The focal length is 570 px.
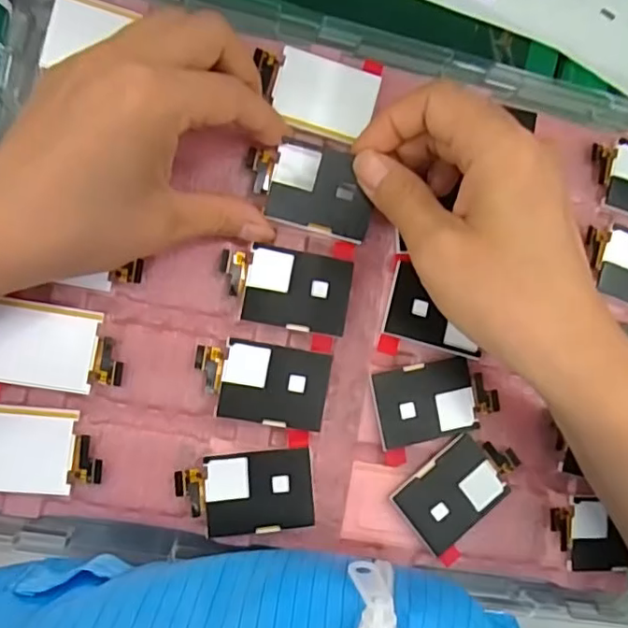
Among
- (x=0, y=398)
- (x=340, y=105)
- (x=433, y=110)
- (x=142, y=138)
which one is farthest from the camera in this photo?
(x=340, y=105)

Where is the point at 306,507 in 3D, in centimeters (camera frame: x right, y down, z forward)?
(-0.3, 8.4, 24.9)

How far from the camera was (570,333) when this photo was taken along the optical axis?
19.5cm

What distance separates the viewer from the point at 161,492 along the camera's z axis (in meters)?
0.25

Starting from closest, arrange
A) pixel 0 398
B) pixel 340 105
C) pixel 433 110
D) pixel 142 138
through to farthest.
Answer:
pixel 142 138 → pixel 433 110 → pixel 0 398 → pixel 340 105

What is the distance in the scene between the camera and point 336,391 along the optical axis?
265 mm

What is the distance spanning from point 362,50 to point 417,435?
187 mm

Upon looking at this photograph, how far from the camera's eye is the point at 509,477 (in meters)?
0.28

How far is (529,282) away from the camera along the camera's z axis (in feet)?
0.64

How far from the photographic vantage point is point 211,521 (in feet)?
0.80

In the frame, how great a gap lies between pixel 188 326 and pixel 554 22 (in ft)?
1.06

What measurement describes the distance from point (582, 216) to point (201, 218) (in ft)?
0.61

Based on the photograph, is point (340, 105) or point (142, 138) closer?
point (142, 138)

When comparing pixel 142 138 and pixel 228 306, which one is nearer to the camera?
pixel 142 138

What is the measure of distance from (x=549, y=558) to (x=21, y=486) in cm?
24.1

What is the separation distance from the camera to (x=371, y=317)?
267 millimetres

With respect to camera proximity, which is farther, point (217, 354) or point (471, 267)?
point (217, 354)

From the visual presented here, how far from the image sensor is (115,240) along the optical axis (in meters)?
0.20

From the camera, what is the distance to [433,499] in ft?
0.85

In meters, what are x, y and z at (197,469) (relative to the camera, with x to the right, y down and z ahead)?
(-0.050, 0.067, 0.247)

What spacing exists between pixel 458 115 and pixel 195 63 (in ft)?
0.33

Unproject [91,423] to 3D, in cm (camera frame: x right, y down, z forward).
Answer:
(-9.5, 4.7, 24.5)
